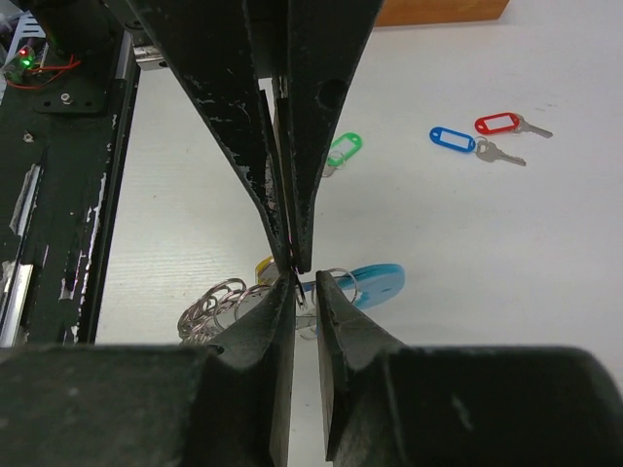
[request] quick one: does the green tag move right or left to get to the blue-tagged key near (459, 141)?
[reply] right
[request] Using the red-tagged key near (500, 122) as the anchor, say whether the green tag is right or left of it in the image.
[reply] left
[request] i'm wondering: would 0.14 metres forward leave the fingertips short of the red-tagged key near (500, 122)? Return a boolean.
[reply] true
